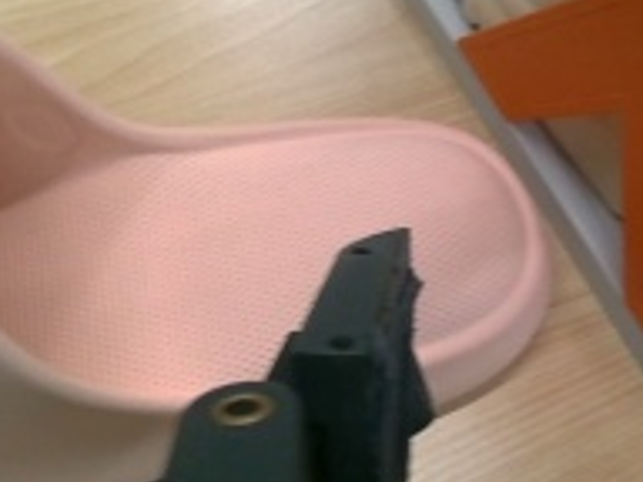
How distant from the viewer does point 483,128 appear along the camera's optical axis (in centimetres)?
25.0

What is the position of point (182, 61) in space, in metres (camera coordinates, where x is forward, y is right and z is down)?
(0.261, -0.044, -0.060)

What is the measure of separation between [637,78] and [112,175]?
0.139 metres

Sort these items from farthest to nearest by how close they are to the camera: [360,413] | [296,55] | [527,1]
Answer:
[296,55], [527,1], [360,413]

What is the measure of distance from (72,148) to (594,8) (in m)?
0.138

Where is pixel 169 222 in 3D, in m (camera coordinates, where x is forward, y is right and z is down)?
(0.205, -0.039, -0.005)

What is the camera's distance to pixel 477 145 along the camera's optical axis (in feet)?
0.701

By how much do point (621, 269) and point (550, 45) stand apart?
70 mm

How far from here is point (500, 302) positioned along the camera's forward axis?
19.0 cm

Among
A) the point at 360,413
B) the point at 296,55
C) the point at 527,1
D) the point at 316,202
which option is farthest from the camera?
the point at 296,55

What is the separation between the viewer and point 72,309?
0.193 m

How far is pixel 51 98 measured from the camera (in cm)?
19.2

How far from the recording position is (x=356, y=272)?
0.314 ft

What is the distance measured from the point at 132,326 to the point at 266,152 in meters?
0.060

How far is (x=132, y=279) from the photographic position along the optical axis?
197 mm

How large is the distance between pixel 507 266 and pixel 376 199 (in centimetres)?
4.1

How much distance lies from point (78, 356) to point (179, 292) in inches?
1.07

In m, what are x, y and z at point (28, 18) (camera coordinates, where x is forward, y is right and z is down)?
(0.268, -0.094, -0.073)

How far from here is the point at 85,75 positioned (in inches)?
10.12

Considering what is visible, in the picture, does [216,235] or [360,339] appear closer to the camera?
[360,339]

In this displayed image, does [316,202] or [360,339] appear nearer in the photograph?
[360,339]

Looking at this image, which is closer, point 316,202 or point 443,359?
point 443,359

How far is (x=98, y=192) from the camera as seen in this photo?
0.682 feet
